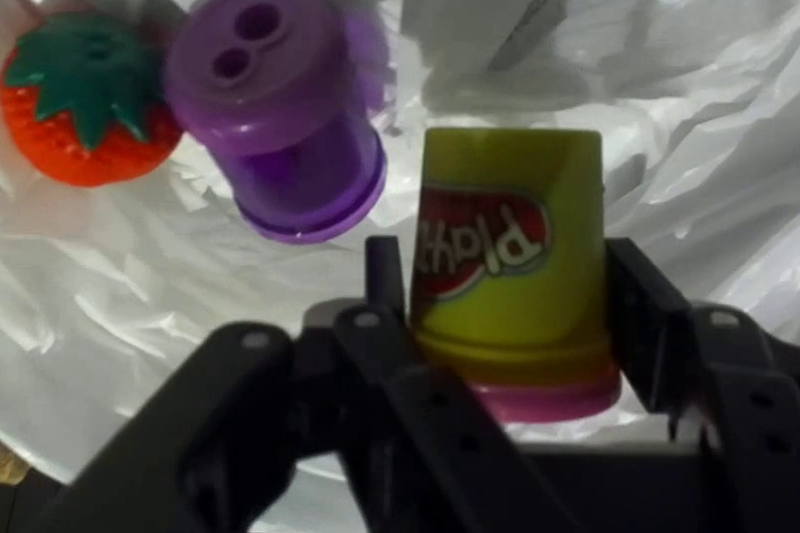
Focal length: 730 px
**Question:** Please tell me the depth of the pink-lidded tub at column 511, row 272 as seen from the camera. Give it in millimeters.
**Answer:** 136 mm.

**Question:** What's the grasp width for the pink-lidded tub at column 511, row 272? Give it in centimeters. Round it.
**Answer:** 4 cm.

